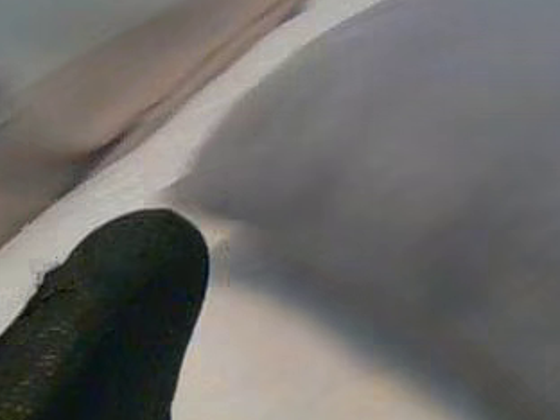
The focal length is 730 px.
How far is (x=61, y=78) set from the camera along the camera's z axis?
0.614 metres

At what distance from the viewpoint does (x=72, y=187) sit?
62.3 centimetres

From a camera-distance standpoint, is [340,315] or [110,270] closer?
[110,270]

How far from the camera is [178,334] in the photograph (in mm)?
94

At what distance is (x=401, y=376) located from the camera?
1.261ft

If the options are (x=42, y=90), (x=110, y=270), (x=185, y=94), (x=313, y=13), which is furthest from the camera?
(x=313, y=13)

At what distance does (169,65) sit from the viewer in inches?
27.88

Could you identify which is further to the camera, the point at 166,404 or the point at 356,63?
the point at 356,63

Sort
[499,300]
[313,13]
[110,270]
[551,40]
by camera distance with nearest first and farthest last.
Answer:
1. [110,270]
2. [499,300]
3. [551,40]
4. [313,13]

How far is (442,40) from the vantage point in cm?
34.1

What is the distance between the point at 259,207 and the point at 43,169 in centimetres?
27.4

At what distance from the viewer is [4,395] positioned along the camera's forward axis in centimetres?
6.7

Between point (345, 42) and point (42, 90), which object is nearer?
point (345, 42)

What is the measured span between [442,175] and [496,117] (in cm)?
3.2

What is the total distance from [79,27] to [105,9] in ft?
0.110

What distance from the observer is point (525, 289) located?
265 millimetres

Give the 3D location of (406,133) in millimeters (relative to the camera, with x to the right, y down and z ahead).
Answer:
(54, -33, 313)

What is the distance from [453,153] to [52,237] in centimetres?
35.1

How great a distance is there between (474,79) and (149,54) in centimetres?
43.9

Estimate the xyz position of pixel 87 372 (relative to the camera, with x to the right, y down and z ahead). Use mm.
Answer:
(-17, 15, 71)

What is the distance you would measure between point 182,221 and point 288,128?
0.889 ft

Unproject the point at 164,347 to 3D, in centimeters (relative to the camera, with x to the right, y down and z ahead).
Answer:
(-1.3, 1.6, 8.9)

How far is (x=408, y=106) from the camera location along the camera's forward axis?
0.319 m
